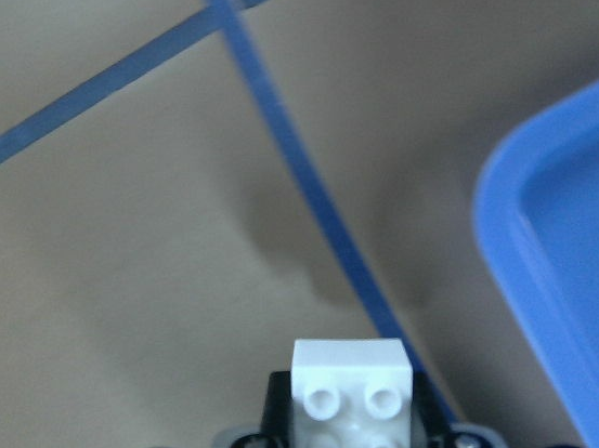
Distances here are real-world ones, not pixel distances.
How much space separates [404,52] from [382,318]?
106 mm

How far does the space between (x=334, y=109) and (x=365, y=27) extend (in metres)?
0.03

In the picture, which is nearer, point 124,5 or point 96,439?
point 124,5

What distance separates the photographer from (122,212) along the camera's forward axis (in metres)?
0.21

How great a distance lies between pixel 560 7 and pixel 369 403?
16.1 centimetres

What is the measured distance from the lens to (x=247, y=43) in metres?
0.20

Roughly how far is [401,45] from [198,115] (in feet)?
0.28

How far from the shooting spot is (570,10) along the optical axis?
185mm

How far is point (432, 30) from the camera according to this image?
189 mm

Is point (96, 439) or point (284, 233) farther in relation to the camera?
point (96, 439)

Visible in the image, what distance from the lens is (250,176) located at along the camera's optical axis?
0.664ft

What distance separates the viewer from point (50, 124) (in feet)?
0.68

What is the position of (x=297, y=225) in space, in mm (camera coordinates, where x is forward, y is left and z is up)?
(203, 1, -1)

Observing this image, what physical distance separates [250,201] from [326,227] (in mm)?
32

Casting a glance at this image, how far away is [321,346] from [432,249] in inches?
2.90

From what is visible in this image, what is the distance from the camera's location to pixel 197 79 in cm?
19.9

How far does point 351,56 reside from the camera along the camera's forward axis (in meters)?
0.19

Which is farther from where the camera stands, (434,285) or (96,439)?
(96,439)

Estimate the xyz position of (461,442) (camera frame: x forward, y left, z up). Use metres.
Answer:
(0.112, -0.037, -0.049)

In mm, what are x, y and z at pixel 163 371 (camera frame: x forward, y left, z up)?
(219, 59, -64)

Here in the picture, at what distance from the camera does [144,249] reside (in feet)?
0.69
